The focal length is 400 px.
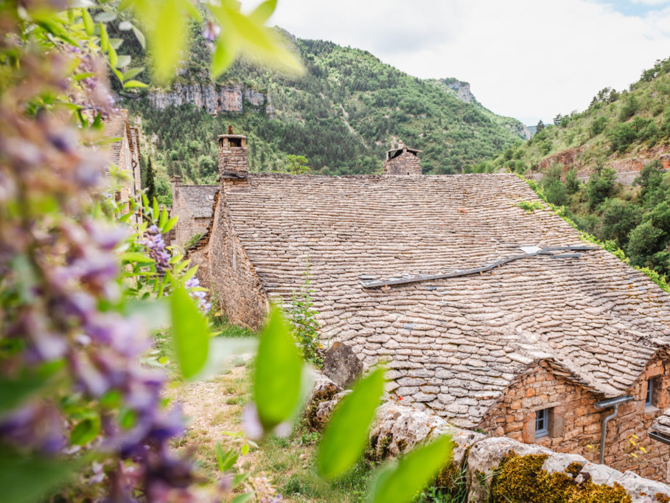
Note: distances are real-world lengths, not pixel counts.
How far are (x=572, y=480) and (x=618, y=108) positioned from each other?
49.7 meters

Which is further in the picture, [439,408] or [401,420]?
[439,408]

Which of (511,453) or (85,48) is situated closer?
(85,48)

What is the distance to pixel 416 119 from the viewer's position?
6987 centimetres

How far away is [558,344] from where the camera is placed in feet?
25.8

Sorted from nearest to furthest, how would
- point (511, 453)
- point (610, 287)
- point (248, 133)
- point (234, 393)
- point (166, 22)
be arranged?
1. point (166, 22)
2. point (511, 453)
3. point (234, 393)
4. point (610, 287)
5. point (248, 133)

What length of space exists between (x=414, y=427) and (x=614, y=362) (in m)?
6.27

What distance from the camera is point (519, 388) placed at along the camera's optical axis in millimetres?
6607

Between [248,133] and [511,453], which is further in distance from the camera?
[248,133]

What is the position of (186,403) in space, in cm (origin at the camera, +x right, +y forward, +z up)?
(-188, 508, -193)

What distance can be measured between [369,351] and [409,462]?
21.5 feet

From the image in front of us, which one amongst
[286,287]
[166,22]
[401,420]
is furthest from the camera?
[286,287]

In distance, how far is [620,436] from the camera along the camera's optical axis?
7.70 m

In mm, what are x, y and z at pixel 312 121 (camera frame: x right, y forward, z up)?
(-4186, 73536, 23708)

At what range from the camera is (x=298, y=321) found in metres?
6.88

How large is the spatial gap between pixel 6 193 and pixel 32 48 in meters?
0.37

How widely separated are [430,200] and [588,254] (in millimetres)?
4521

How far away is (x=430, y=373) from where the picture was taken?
21.2 feet

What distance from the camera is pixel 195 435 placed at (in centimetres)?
431

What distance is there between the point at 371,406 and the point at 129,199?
4.51ft

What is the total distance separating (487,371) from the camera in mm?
6600

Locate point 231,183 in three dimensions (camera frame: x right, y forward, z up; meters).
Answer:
(-2.77, 10.75, 1.83)

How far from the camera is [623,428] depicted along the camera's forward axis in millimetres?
7720
